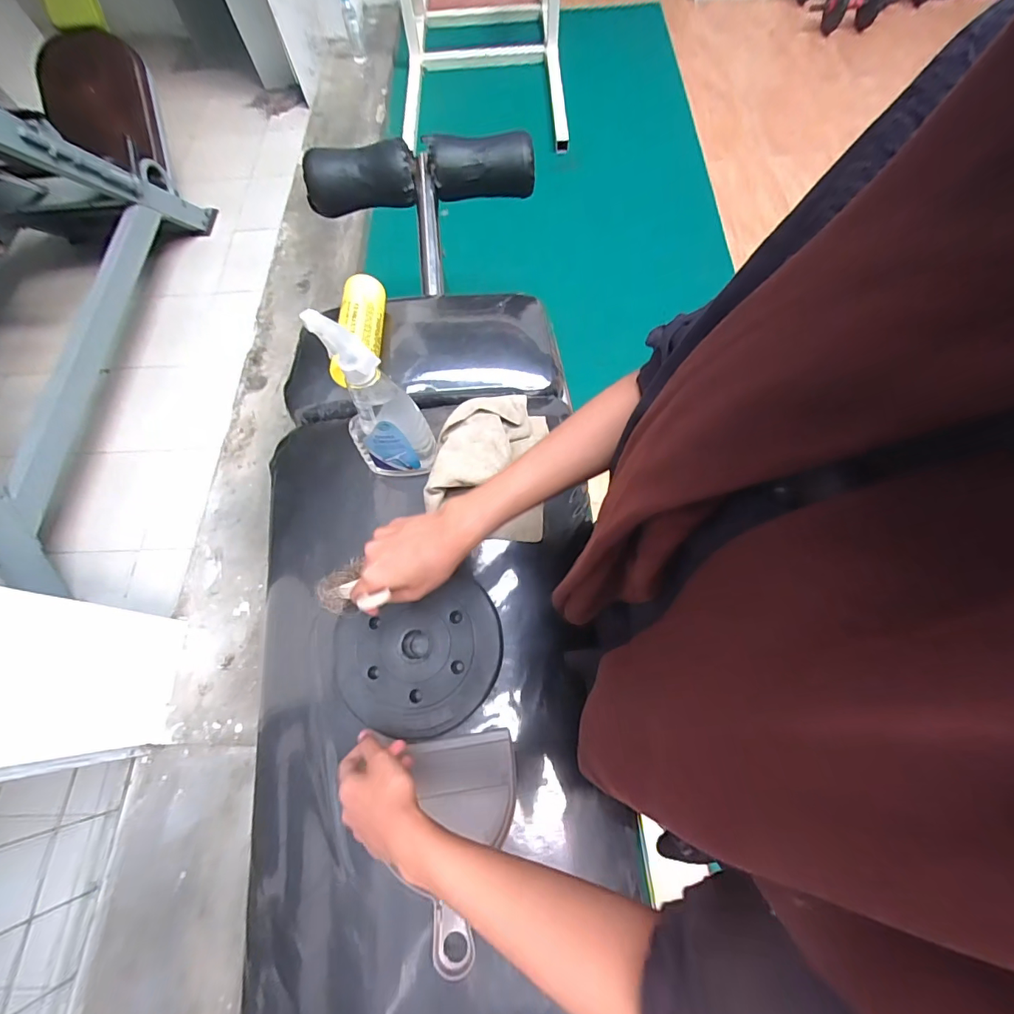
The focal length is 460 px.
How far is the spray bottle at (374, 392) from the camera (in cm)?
53.2
